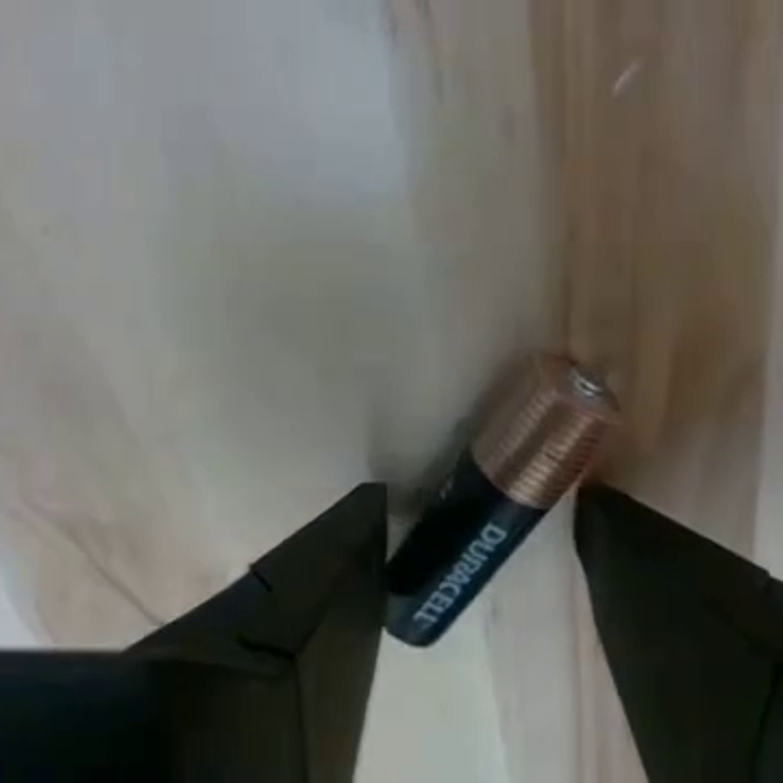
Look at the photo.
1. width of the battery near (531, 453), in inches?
About 0.5 inches across.
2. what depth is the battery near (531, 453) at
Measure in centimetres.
Looks like 8.5 centimetres.
